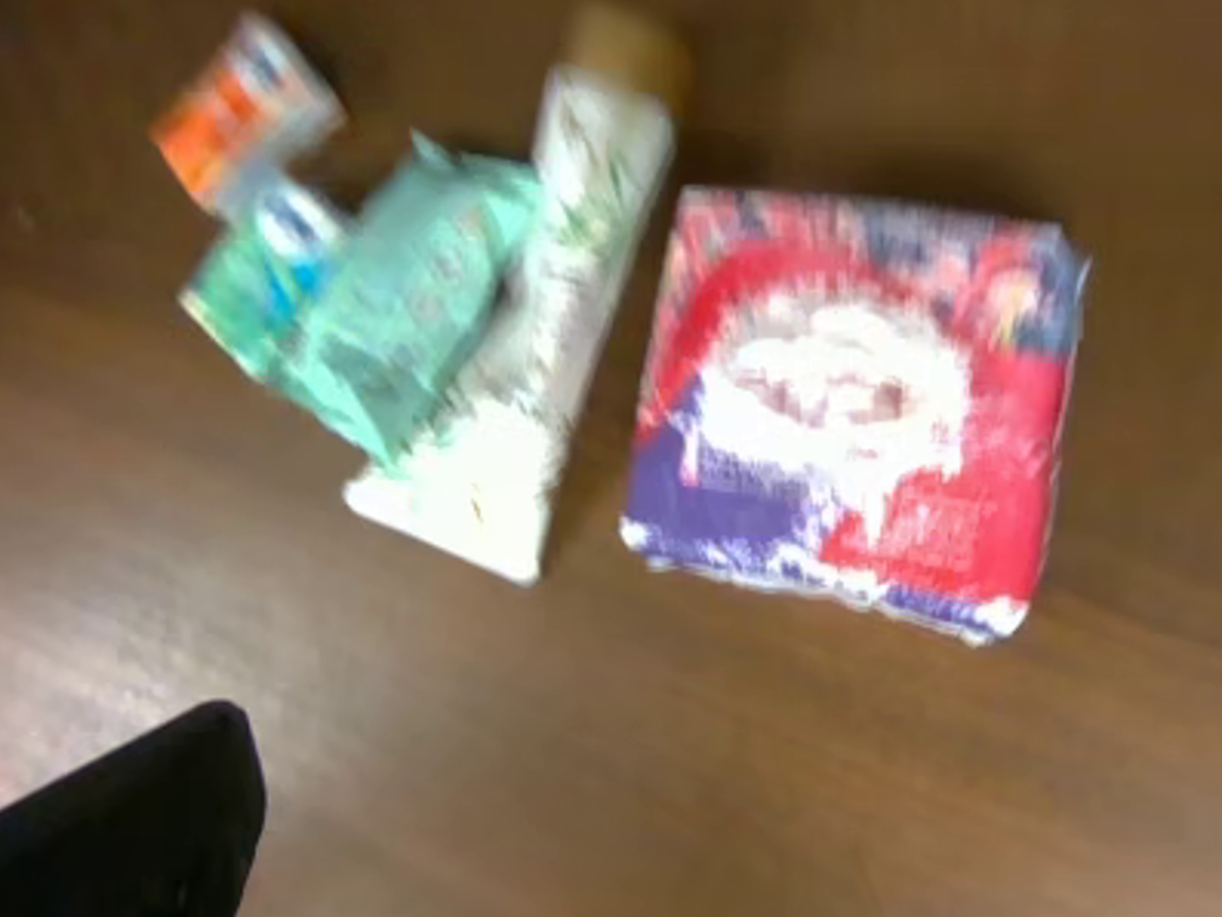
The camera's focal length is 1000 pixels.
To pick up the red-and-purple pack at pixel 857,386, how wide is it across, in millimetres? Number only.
130
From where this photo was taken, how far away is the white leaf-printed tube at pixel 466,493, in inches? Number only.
14.6
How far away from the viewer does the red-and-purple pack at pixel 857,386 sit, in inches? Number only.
12.0
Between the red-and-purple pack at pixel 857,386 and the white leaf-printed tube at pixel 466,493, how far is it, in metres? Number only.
0.157
